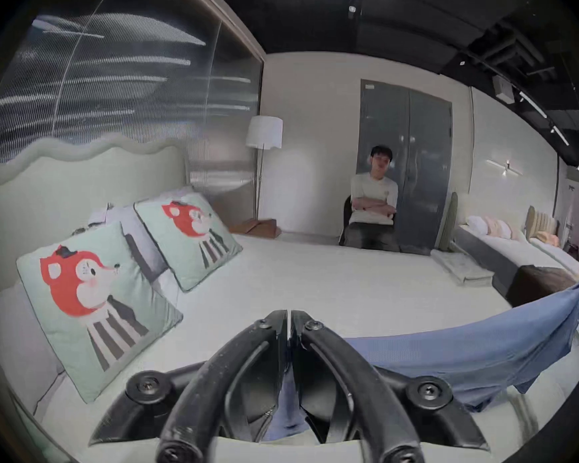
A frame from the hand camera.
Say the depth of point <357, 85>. 1.94 meters
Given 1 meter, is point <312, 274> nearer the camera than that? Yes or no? yes
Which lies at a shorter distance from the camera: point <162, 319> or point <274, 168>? point <162, 319>
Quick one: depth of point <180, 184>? 1.09 meters
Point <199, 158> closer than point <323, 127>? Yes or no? yes
